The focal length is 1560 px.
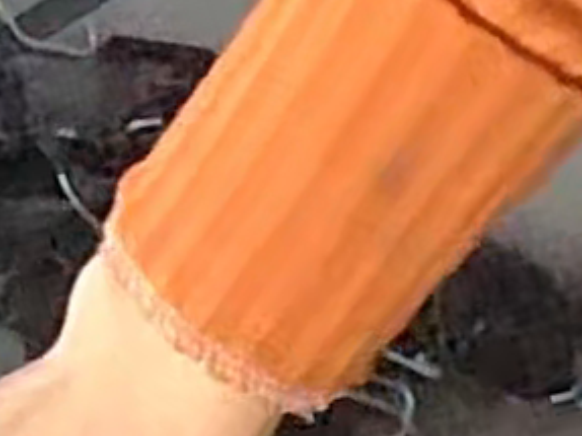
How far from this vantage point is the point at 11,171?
442 mm

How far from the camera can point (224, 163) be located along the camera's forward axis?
0.30m

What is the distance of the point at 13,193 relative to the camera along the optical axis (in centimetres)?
44.2

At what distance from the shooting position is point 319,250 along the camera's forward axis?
289 mm

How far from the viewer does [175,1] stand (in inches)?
19.05

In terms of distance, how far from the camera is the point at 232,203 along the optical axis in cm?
29.3

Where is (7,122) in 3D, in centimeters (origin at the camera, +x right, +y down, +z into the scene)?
(-8.2, -2.8, 45.0)

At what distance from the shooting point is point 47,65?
0.47 metres

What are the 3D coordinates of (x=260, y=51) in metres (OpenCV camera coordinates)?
(-0.006, -0.031, 0.297)

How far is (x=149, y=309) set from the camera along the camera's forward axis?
0.30 m

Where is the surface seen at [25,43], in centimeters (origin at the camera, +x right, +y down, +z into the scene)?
(-8.0, -5.3, 47.0)

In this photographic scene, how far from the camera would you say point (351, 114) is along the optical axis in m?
0.28

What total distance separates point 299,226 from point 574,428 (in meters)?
0.18

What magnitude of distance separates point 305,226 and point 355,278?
0.045 ft

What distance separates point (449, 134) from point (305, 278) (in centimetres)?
3.7
